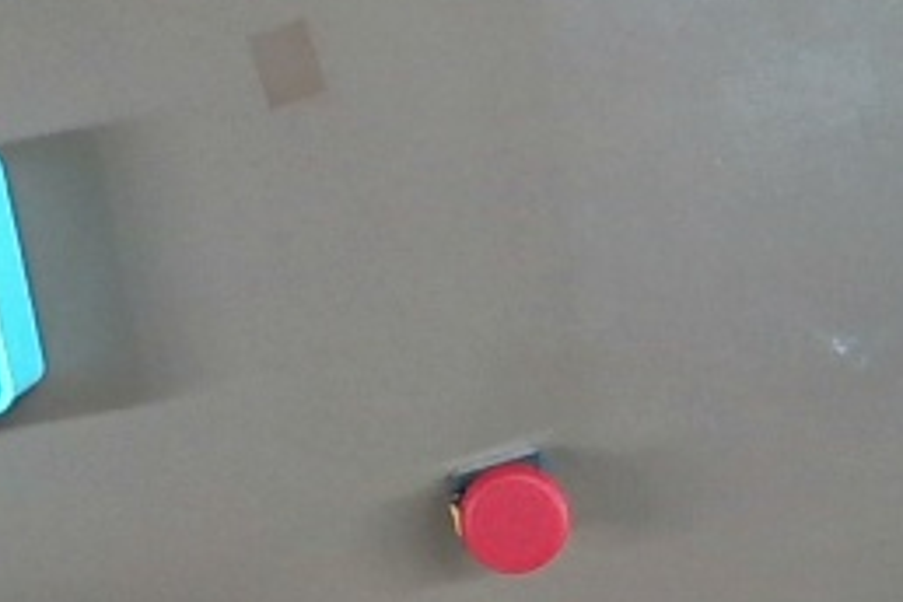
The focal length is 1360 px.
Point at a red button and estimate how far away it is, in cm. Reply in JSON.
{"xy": [512, 516], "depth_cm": 47.8}
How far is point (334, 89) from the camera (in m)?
0.534
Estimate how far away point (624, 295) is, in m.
0.543
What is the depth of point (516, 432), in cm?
55.0
